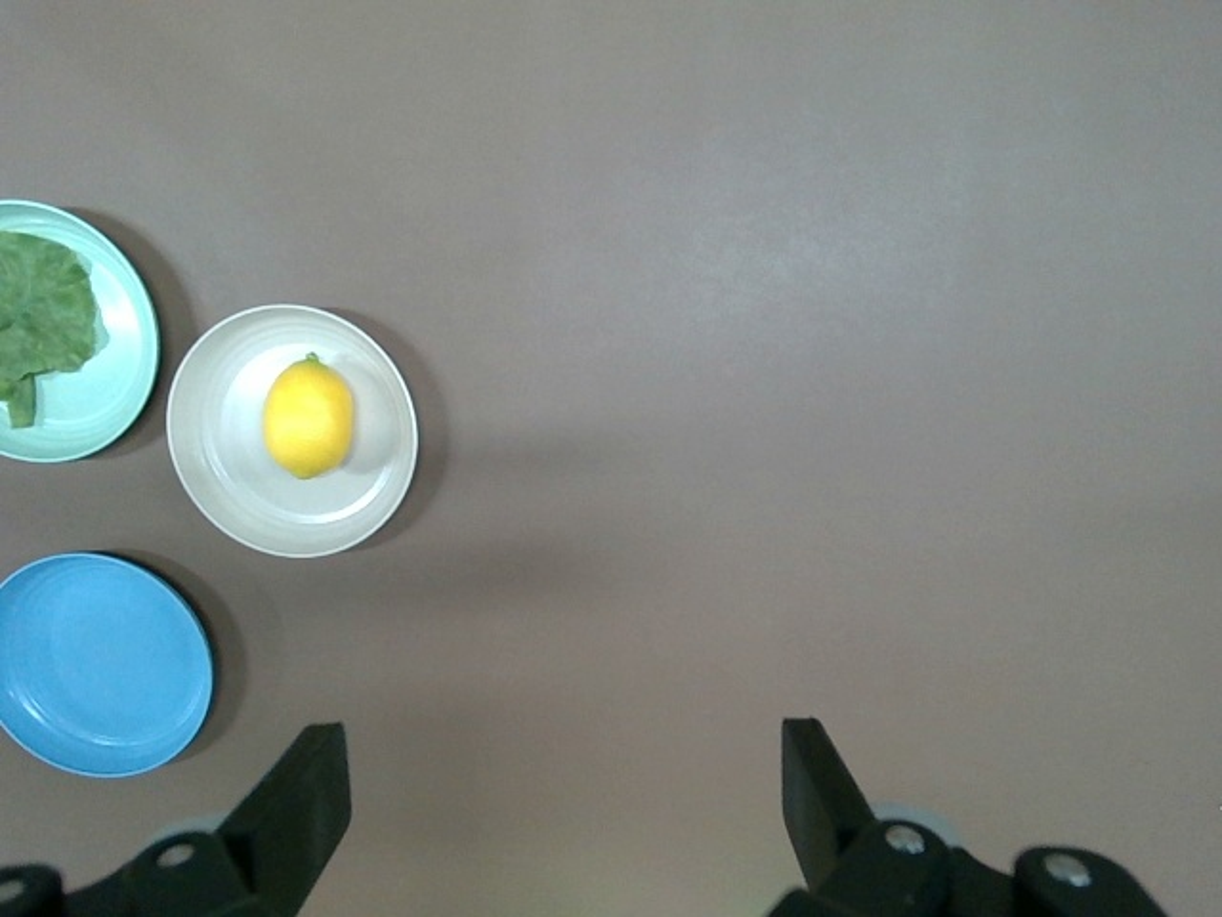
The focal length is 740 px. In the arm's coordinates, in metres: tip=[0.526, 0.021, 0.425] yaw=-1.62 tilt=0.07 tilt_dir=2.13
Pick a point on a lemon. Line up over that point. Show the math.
Lemon: pixel (308, 409)
Spot straight below the gripper: (627, 451)
Offset right in the picture ≈ -0.228 m
Offset up in the picture ≈ 0.041 m
Picture right, in the arm's axes = (cos(yaw), sin(yaw)) = (cos(-1.62), sin(-1.62)) = (-0.049, -0.999)
Picture up, in the arm's axes = (-sin(yaw), cos(yaw)) = (0.999, -0.049)
Move = offset right × picture right + offset up × picture up = -0.228 × (-0.049, -0.999) + 0.041 × (0.999, -0.049) = (0.052, 0.226) m
Goal = tip + move = (0.526, 0.021) + (0.052, 0.226) = (0.578, 0.247) m
Length of the move = √(0.052² + 0.226²) = 0.232 m
Lined up before the move (within 0.02 m)? 0.232 ≥ 0.02, so no
